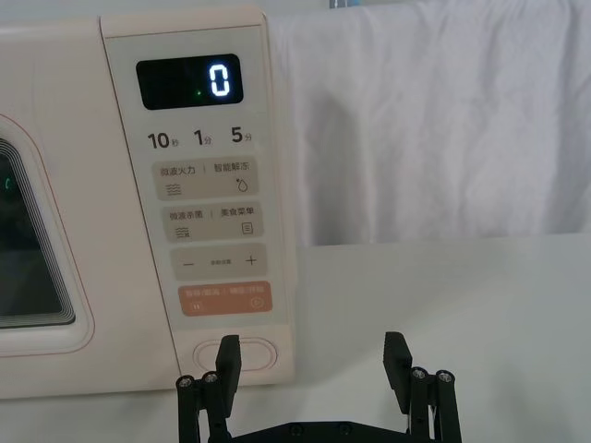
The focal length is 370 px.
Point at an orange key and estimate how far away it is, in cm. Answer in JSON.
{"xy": [223, 297], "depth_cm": 23.5}
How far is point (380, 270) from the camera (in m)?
0.431
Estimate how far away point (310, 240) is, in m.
0.592
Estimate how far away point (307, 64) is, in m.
0.499
